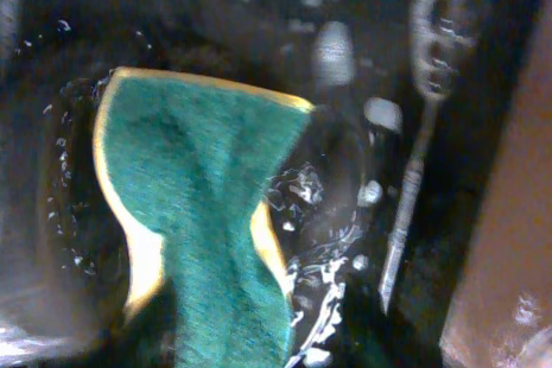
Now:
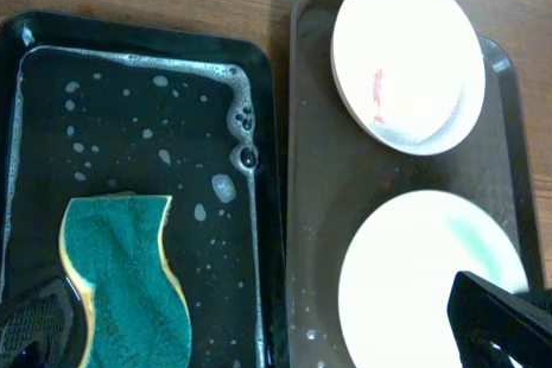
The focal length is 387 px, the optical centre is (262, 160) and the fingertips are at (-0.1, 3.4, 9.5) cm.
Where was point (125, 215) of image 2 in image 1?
[219, 128]
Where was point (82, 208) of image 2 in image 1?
[139, 98]
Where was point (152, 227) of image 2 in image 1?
[259, 164]
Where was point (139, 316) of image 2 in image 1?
[218, 301]
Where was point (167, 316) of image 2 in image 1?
[255, 300]
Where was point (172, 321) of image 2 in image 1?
[262, 308]
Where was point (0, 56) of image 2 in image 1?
out of view
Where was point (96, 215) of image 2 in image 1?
[166, 114]
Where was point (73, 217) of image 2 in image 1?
[120, 117]
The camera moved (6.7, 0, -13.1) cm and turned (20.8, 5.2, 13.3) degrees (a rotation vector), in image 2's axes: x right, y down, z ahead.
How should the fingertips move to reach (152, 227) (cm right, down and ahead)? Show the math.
In image 1: (259, 164)
Lens distortion: small
Corrected for the turn = (259, 164) rotated by (-20.8, -5.2, -13.3) degrees = (241, 316)
Parallax in x = 241 - 152 = 89 px
Pixels from centre = 241 - 262 = -21 px
Depth = (focal length * move right - pixels from centre * move ahead) / parallax = (387 * 6.7 - (-21) * (-13.1)) / 89 = (2592.9 - 275.1) / 89 = 2317.8 / 89 = 26.0 cm
Right of the camera = (x - centre x) * depth / focal length = (152 - 262) * 26.0 / 387 = -7.4 cm
Down from the camera = (y - centre y) * depth / focal length = (227 - 160) * 26.0 / 387 = 4.5 cm
From the fingertips = (right, down, depth) - fingertips = (-7.4, 4.5, 26.0) - (-0.1, 3.4, 9.5) = (-7.3, 1.1, 16.5) cm
If I closed now, would that point be between the fingertips? no
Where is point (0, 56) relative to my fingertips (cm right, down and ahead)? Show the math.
In image 1: out of view, so can't triangulate
Depth by eye ~ 25.2 cm
Right of the camera ~ -17.3 cm
Down from the camera ~ -6.9 cm
From the fingertips = (right, down, depth) - fingertips = (-17.3, -6.9, 25.2) - (-0.1, 3.4, 9.5) = (-17.2, -10.3, 15.7) cm
If I closed now, would that point be between the fingertips? no
